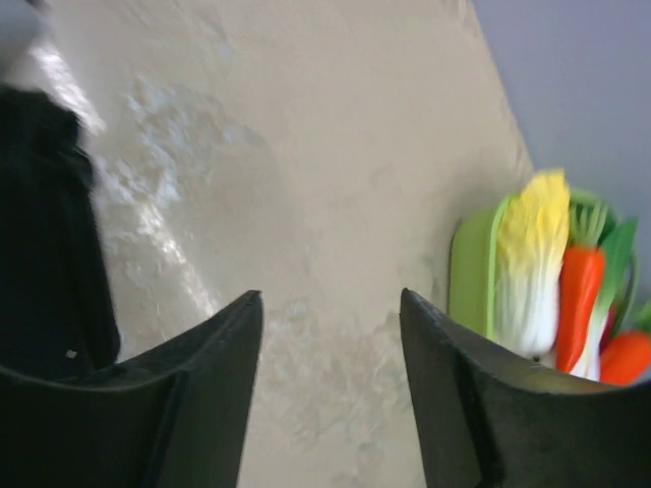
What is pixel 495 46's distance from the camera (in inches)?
21.06

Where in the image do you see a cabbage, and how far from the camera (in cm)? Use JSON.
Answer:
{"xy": [529, 264], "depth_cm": 43.2}

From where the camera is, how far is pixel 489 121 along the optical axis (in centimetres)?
53.8

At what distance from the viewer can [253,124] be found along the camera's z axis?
368mm

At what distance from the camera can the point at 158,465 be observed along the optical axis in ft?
0.22

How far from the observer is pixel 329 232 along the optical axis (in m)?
0.41

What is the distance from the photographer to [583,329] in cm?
42.2

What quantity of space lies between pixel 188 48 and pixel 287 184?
14.3cm

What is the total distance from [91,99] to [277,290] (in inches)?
8.53

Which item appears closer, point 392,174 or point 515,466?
point 515,466

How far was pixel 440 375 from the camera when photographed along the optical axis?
0.302 feet

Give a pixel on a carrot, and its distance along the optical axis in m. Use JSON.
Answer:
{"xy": [580, 295], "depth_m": 0.426}

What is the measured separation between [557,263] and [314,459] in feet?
1.08

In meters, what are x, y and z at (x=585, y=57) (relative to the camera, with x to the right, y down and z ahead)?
(0.300, -0.230, 0.471)

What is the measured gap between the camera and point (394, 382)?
448 mm

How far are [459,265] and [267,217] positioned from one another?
0.23 metres

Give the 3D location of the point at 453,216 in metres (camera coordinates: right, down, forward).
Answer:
(0.149, -0.043, 0.499)

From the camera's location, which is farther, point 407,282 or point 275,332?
point 407,282

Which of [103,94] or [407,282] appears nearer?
[103,94]
